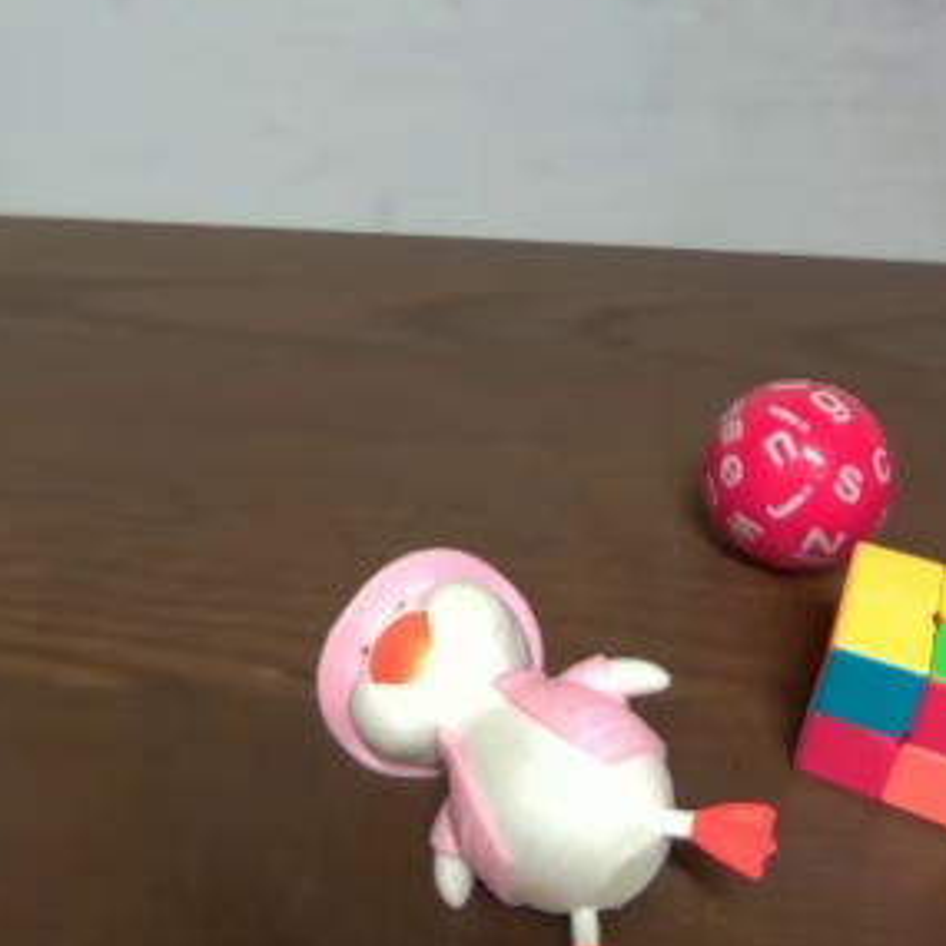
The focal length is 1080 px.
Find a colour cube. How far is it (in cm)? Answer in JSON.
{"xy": [914, 725], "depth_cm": 27.8}
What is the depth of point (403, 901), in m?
0.266
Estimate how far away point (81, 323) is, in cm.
50.9
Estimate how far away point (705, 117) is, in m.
0.568
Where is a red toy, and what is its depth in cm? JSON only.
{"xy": [798, 466], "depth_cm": 34.5}
